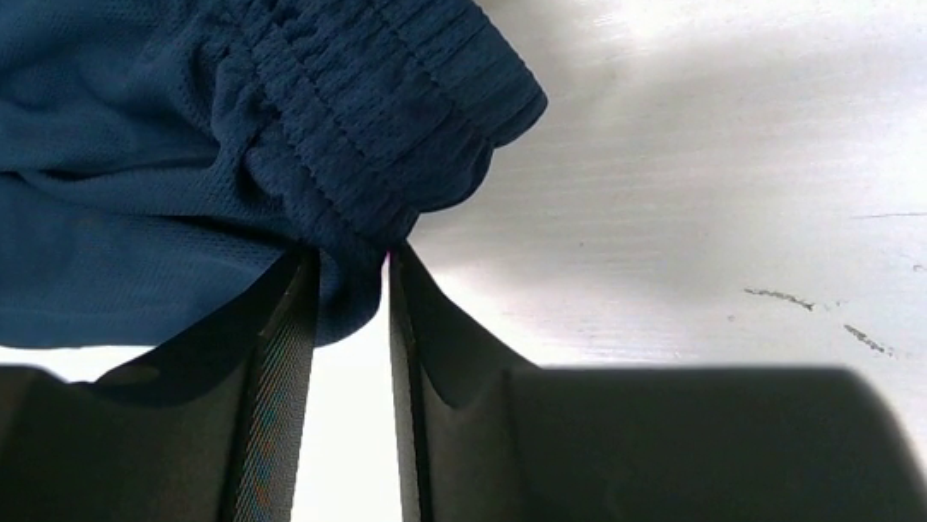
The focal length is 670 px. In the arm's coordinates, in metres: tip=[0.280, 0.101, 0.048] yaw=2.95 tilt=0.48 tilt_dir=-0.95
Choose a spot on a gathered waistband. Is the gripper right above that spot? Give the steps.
Gathered waistband: pixel (346, 45)
Spot straight below the gripper: (351, 249)
Gap right in the picture: about -0.007 m
Gap up in the picture: about 0.041 m
Picture right, in the arm's axes = (cos(yaw), sin(yaw)) = (cos(2.95), sin(2.95)) = (-0.982, 0.190)
Picture up, in the arm's axes = (-sin(yaw), cos(yaw)) = (-0.190, -0.982)
Move = gap right * picture right + gap up * picture up = -0.007 * (-0.982, 0.190) + 0.041 * (-0.190, -0.982) = (-0.001, -0.042) m
Goal = tip + move = (0.280, 0.101) + (-0.001, -0.042) = (0.279, 0.059) m
Distance to move = sqrt((-0.001)^2 + (-0.042)^2) = 0.042 m
Lined up (within 0.02 m)? 0.042 >= 0.02, so no
